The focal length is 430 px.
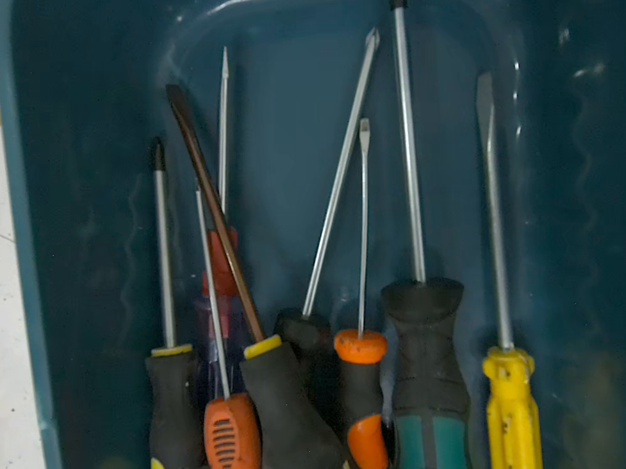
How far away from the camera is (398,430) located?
0.148m

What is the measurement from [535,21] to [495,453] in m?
0.142

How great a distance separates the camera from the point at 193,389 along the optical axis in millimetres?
155

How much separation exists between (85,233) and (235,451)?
0.082m

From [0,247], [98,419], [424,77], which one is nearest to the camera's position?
[98,419]

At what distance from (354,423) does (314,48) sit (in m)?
0.131

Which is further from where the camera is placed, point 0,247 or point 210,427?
point 0,247

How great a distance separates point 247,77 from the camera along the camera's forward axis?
170mm

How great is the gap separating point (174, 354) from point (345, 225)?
77mm

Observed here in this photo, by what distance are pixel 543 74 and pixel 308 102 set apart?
82 millimetres

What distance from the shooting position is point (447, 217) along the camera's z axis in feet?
0.539

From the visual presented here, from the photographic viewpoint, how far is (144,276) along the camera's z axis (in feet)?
0.529

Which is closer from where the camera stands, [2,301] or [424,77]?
[424,77]

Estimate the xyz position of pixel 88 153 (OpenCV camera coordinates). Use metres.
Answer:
(-0.072, -0.024, 0.139)

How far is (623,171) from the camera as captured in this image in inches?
4.55

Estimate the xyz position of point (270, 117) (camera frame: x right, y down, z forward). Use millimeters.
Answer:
(-17, -42, 170)

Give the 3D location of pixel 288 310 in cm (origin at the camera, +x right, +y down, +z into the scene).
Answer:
(-1.0, 2.8, 16.8)

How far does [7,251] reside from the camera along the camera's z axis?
0.189 meters

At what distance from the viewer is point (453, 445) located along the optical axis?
140 mm

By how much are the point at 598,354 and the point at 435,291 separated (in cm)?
5.1

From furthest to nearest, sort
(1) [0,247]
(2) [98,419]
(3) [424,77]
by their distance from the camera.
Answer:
(1) [0,247] > (3) [424,77] > (2) [98,419]

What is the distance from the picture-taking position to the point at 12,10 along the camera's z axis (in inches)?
4.43
